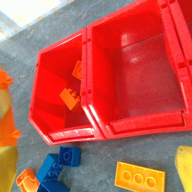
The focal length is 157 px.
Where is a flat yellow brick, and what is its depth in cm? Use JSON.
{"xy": [139, 175], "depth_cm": 20.5}
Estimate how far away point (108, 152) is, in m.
0.252
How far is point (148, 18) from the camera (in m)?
0.237
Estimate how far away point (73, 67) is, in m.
0.357
